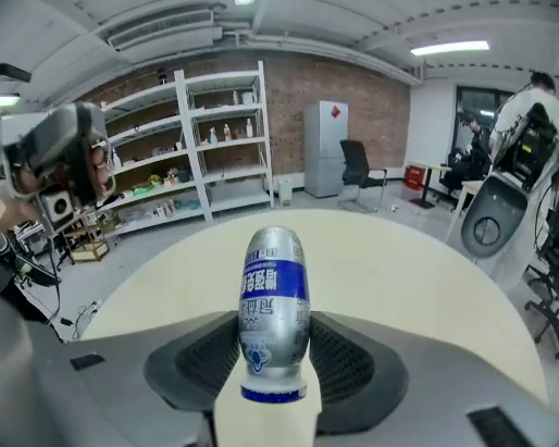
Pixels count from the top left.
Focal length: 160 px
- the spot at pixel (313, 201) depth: 2.673 m
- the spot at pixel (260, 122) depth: 2.313 m
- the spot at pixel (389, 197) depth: 2.768 m
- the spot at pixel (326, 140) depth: 2.344 m
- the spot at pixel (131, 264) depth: 1.480 m
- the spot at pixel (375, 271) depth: 0.350 m
